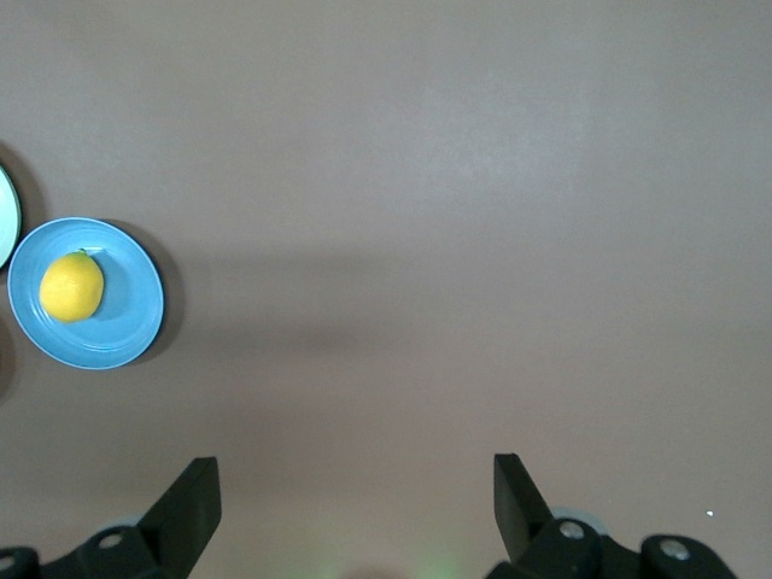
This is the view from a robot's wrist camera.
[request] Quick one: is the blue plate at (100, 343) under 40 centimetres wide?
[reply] yes
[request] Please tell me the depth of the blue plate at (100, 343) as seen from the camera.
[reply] 60.9 centimetres
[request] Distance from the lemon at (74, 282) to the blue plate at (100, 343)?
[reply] 9.9 centimetres
